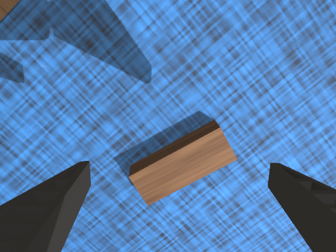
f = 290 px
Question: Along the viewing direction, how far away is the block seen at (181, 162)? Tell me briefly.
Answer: The estimated depth of the block seen at (181, 162) from the camera is 218 millimeters.

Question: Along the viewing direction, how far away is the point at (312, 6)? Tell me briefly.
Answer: The estimated depth of the point at (312, 6) from the camera is 211 millimeters.

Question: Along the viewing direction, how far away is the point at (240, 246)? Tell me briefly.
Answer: The estimated depth of the point at (240, 246) from the camera is 268 millimeters.

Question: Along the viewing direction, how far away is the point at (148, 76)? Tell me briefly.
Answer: The estimated depth of the point at (148, 76) from the camera is 220 millimeters.

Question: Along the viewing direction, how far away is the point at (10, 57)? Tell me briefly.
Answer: The estimated depth of the point at (10, 57) from the camera is 212 millimeters.

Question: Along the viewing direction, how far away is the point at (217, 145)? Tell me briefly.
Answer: The estimated depth of the point at (217, 145) from the camera is 216 millimeters.

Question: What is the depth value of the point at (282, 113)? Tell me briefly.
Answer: Along the camera's viewing axis, the point at (282, 113) is 234 millimeters out.

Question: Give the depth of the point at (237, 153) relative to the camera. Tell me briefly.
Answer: The point at (237, 153) lies at roughly 242 millimeters from the camera.

